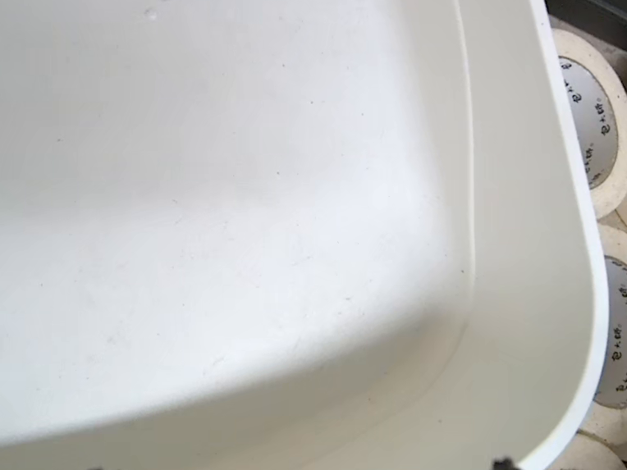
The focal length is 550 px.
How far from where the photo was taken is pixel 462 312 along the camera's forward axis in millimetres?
309

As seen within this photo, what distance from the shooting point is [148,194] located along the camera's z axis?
0.862ft

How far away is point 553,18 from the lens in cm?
39.1

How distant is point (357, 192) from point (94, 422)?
167mm

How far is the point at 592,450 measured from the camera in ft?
1.016

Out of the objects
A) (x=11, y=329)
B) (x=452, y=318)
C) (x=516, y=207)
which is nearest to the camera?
(x=11, y=329)

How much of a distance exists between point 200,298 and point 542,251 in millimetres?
167

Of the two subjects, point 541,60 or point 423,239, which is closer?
point 541,60

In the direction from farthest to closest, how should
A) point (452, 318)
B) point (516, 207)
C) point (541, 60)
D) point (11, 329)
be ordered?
1. point (452, 318)
2. point (516, 207)
3. point (541, 60)
4. point (11, 329)

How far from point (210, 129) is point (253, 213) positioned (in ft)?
0.150

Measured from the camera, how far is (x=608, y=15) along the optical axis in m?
0.363

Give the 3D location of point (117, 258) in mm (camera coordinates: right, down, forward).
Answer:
(-90, 9, 254)

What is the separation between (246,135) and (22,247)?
0.378ft

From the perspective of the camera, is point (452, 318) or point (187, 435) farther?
point (452, 318)

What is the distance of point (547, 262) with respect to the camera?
269mm

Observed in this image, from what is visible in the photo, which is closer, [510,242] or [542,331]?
[542,331]

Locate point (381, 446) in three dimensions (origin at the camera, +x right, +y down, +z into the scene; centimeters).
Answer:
(3.1, 8.9, 26.0)

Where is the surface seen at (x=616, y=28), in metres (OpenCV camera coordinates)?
(0.212, -0.136, 0.379)

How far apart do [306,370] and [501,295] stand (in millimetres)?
108

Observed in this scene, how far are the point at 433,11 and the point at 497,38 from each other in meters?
0.047

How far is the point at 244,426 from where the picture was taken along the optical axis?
26.8 centimetres

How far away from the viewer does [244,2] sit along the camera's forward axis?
293mm

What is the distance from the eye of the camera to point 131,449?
0.249m
